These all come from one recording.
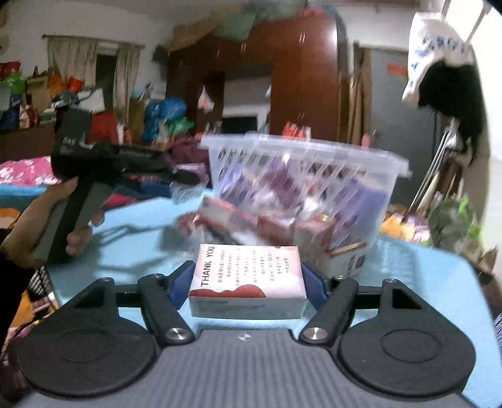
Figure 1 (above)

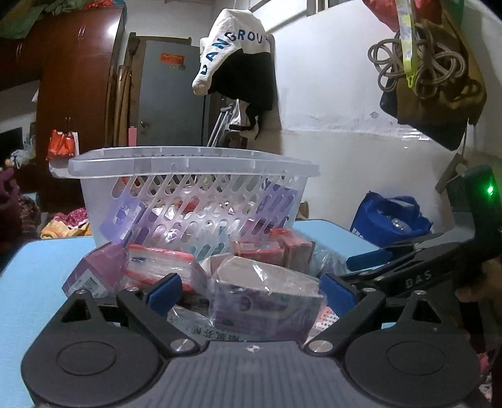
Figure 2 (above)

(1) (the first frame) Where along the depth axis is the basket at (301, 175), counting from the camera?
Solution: The camera is 265mm from the basket at (301, 175).
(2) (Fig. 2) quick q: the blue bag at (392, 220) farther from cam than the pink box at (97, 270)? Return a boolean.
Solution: True
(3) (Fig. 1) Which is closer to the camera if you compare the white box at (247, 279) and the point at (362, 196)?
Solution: The white box at (247, 279), I think.
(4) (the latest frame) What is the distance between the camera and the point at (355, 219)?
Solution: About 731mm from the camera.
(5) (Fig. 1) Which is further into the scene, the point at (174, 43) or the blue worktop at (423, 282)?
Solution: The more distant is the point at (174, 43).
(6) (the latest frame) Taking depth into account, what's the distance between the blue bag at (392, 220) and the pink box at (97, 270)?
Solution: Roughly 776mm.
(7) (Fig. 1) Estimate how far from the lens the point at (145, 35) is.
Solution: 3027mm, roughly.
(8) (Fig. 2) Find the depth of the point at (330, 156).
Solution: 953mm.
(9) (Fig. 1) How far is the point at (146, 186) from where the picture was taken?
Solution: About 321mm.
